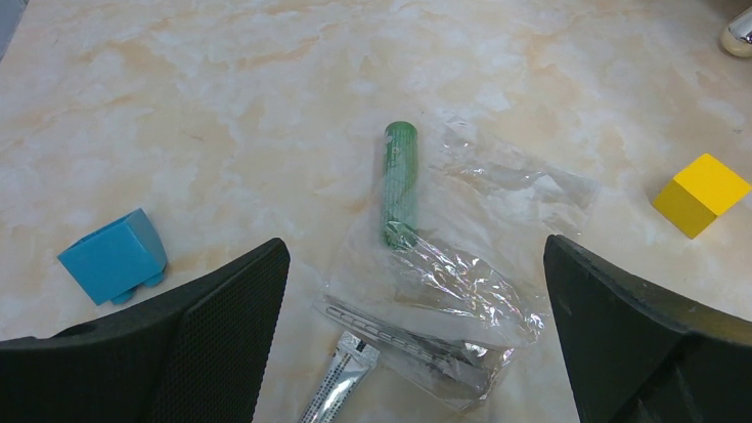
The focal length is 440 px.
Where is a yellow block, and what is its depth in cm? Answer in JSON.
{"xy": [705, 189], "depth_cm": 19.8}
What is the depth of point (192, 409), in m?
0.08
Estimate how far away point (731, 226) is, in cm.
21.4
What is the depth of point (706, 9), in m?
0.29
